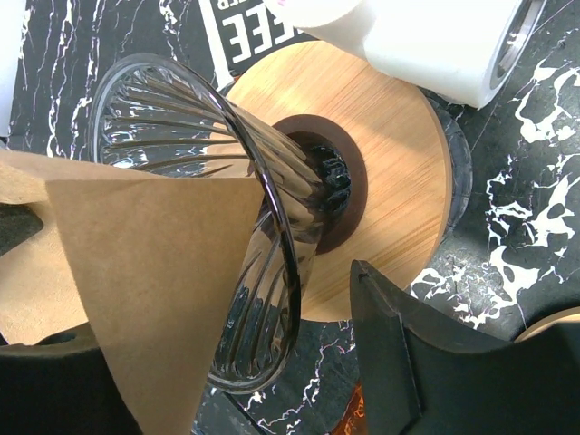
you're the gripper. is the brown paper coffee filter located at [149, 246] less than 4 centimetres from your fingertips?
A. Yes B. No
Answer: B
